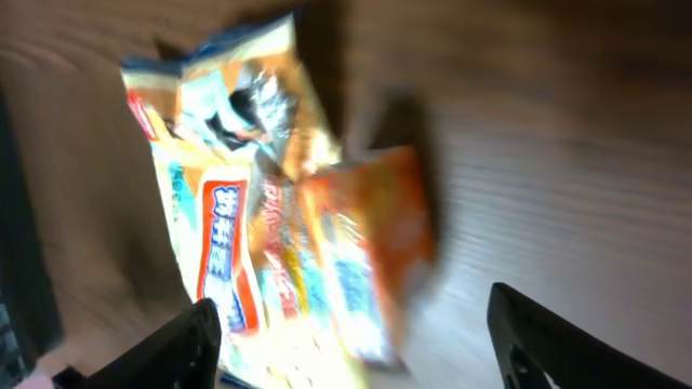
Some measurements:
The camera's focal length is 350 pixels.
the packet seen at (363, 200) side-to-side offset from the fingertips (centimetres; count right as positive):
+0.7
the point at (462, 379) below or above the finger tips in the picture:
below
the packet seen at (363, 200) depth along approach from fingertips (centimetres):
3.5
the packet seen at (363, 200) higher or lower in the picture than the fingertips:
higher
